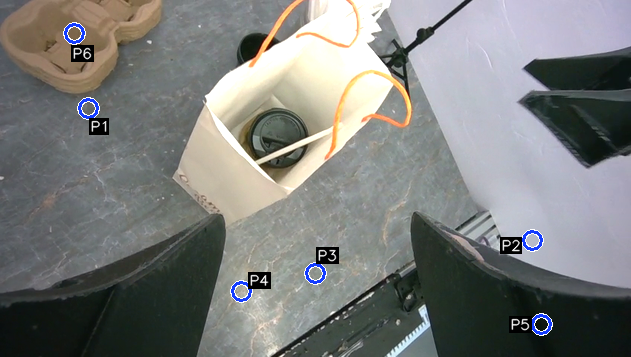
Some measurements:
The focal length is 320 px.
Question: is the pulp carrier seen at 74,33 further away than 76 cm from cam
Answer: No

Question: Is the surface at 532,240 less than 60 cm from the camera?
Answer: No

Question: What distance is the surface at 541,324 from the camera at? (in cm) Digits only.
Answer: 6.1

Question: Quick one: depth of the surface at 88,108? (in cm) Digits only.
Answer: 46.4

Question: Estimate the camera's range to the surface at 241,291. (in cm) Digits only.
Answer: 50.6

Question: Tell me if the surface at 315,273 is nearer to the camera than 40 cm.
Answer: No

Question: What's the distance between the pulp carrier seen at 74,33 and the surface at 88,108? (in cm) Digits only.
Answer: 10.1

